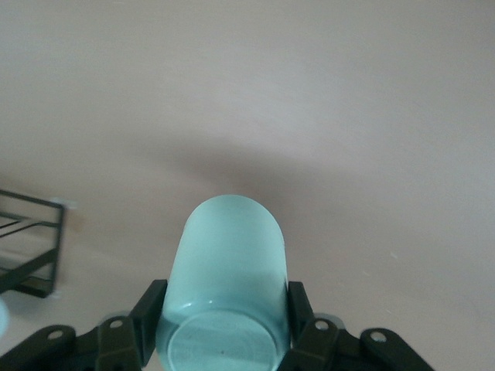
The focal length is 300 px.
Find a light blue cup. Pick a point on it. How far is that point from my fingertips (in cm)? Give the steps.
Where the fingertips would meet: pixel (229, 295), depth: about 16.4 cm
Light blue cup: pixel (224, 321), depth: about 11.2 cm
Ahead = object depth - fingertip depth = 11.2 - 16.4 = -5.2 cm
Right of the fingertips: about 0.2 cm
Down from the fingertips: about -0.9 cm
Distance = sqrt(ahead^2 + right^2 + down^2) = sqrt((-5.2)^2 + 0.2^2 + (-0.9)^2) = 5.3 cm
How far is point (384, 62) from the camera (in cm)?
34.0
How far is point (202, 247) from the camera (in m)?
0.15
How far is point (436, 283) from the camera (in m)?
0.39
